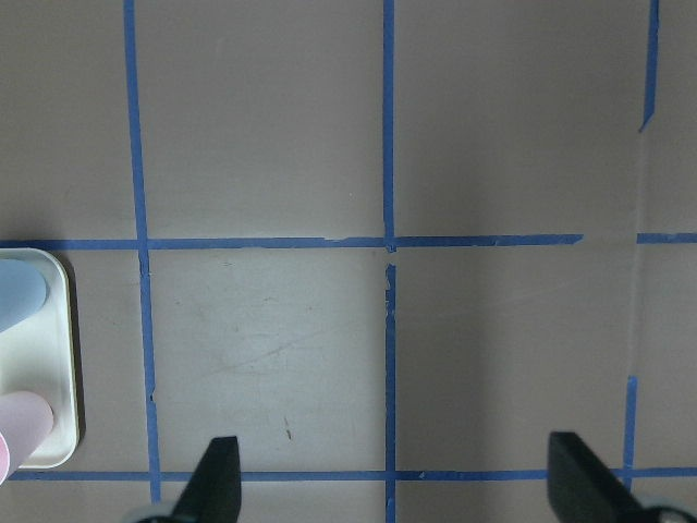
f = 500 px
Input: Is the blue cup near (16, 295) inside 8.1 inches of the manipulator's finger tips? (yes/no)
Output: No.
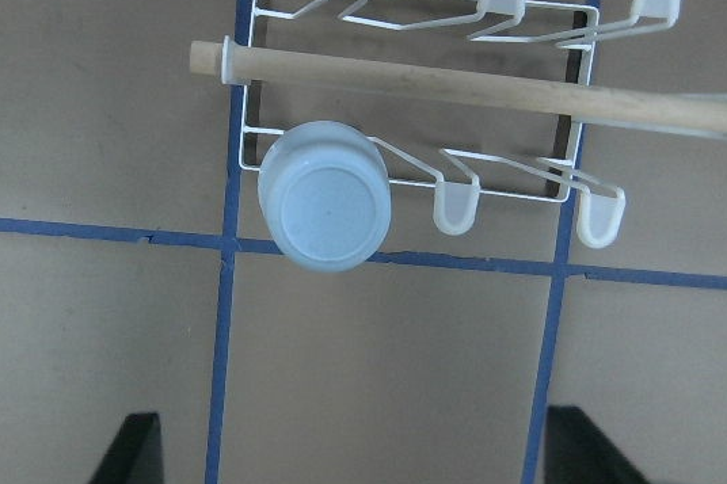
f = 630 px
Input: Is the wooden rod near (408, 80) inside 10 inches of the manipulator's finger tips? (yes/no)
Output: Yes.
